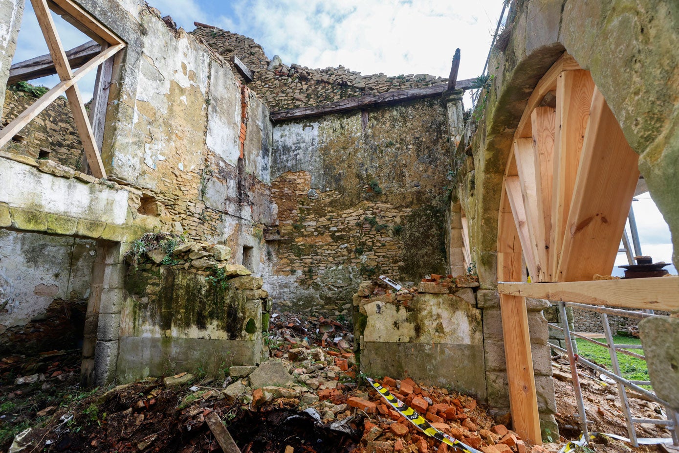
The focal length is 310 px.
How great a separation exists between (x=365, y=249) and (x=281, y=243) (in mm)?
2499

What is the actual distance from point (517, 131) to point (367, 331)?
9.40 ft

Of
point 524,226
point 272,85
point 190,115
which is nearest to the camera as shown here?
point 524,226

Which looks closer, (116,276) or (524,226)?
(524,226)

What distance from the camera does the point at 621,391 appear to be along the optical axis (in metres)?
3.66

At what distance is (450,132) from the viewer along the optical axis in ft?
26.4

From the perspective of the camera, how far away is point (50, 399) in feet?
13.0

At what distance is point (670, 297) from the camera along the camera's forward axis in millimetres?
1016

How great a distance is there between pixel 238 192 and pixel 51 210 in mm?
4299

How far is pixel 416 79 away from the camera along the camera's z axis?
8.81 meters

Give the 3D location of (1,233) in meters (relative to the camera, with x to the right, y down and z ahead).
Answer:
(-5.44, 0.11, 4.96)

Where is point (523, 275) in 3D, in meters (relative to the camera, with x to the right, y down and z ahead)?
(2.24, 0.60, 3.76)

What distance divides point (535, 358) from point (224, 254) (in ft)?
14.2

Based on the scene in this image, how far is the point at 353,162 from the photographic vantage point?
348 inches

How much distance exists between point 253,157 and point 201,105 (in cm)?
213

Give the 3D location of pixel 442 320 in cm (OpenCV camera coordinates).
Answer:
(127, 116, 381)

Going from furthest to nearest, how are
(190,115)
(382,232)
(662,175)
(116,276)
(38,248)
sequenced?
(382,232), (190,115), (38,248), (116,276), (662,175)

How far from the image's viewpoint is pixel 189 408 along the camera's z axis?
3.42 metres

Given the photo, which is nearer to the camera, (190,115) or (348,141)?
(190,115)

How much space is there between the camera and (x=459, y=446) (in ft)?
8.95

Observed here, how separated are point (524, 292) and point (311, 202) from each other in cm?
683

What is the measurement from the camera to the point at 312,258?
28.5 ft

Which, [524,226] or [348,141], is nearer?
[524,226]
